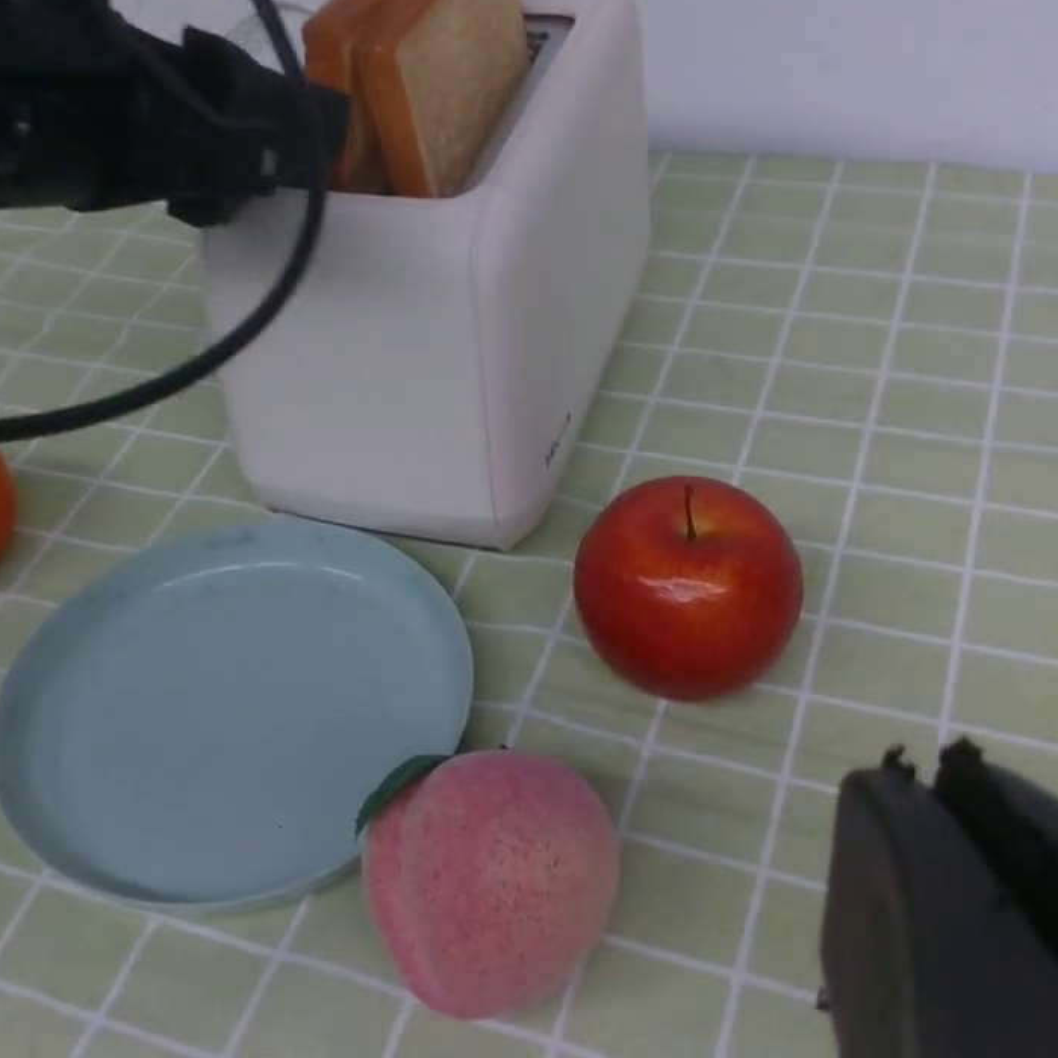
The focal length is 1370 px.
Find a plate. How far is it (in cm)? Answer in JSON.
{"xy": [245, 674], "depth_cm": 54.8}
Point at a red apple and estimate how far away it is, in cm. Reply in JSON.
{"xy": [690, 560], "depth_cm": 46.7}
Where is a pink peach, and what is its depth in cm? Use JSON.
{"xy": [488, 836], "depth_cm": 39.8}
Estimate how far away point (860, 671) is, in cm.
51.3
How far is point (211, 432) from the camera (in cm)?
67.0
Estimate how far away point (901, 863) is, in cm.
9.2
